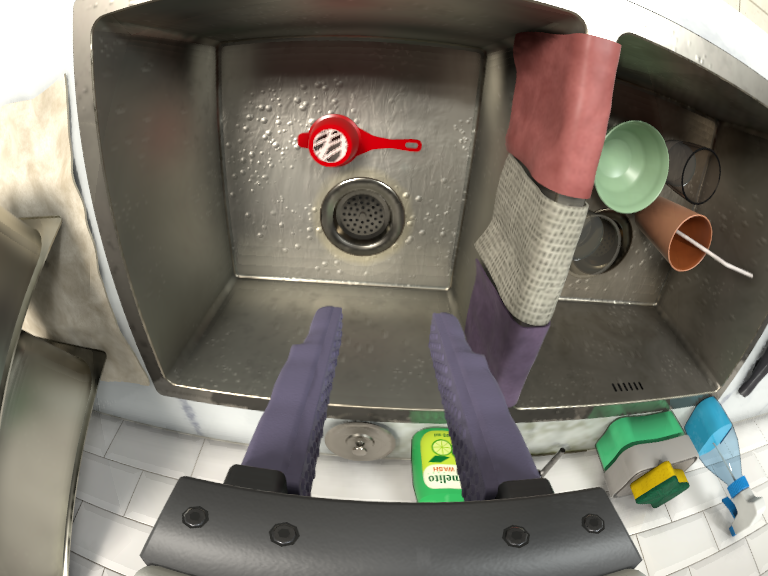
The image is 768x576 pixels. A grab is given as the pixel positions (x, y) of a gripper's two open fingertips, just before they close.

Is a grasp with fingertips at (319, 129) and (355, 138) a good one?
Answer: No

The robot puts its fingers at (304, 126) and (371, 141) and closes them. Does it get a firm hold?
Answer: Yes

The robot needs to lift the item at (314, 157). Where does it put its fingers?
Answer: [[333, 173], [347, 107]]

